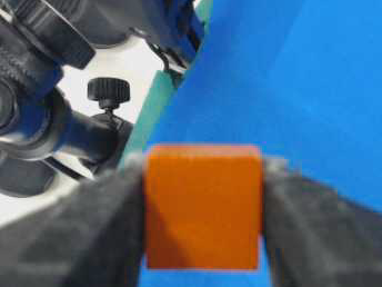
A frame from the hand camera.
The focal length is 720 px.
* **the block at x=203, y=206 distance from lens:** 6in
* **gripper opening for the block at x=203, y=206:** 1in
